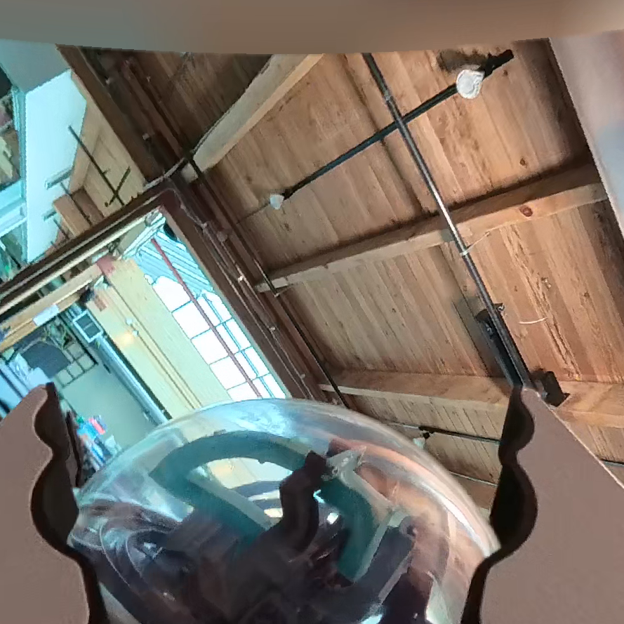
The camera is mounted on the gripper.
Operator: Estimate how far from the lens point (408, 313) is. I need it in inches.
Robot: 180.8in.
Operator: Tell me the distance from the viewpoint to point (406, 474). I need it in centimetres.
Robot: 14.2cm.
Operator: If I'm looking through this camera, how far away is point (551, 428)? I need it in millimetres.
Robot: 108mm.
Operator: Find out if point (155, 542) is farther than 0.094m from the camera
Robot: Yes.
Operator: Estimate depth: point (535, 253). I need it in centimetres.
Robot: 330.3cm.
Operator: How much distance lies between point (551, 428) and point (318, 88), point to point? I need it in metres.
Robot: 4.089m.
